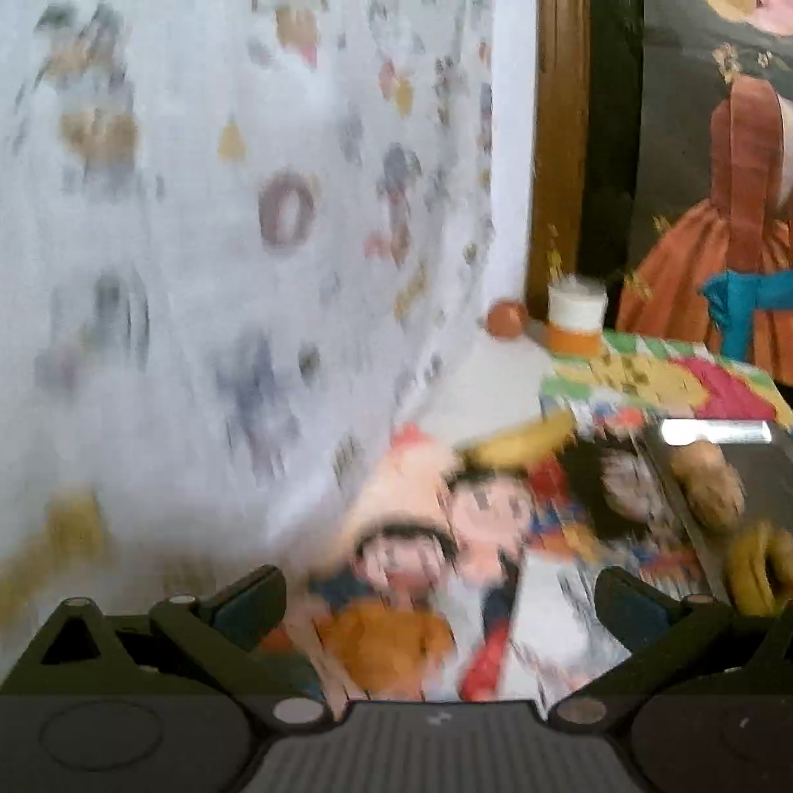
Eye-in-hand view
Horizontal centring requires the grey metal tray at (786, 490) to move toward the left.
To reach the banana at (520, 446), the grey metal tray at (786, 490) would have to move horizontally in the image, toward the left.
